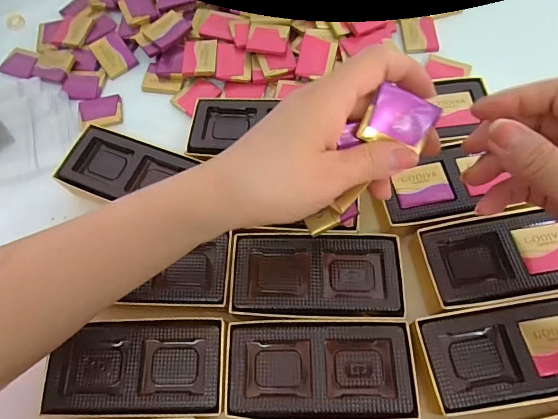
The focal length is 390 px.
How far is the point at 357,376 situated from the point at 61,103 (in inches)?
13.77

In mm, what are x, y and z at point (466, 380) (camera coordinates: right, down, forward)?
(114, 103, 239)

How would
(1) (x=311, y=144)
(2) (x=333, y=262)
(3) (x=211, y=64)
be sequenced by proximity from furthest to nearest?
(3) (x=211, y=64) > (2) (x=333, y=262) > (1) (x=311, y=144)

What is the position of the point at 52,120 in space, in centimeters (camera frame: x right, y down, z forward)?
(-20.9, -8.2, 36.4)

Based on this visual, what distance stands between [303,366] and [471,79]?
26.3 centimetres

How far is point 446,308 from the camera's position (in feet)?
0.827

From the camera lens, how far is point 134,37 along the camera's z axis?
38.8cm

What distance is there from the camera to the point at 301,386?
0.245 meters

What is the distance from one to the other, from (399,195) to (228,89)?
0.188 metres

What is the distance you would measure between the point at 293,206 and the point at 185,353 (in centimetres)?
13.0

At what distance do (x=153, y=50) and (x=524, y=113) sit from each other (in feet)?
1.047

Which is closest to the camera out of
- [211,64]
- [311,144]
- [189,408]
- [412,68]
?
[311,144]

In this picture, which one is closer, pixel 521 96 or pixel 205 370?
pixel 521 96

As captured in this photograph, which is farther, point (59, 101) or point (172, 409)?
point (59, 101)

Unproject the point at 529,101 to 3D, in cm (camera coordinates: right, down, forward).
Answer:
(12.8, -5.5, 20.2)

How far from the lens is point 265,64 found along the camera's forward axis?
362 millimetres

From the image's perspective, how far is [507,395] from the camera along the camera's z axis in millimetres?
234

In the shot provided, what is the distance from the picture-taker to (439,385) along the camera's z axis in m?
0.236

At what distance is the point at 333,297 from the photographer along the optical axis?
10.42 inches

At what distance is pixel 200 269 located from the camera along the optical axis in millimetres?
281

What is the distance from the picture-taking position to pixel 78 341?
25.7 cm

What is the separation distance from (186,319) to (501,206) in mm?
205

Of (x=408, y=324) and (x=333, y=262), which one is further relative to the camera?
(x=333, y=262)
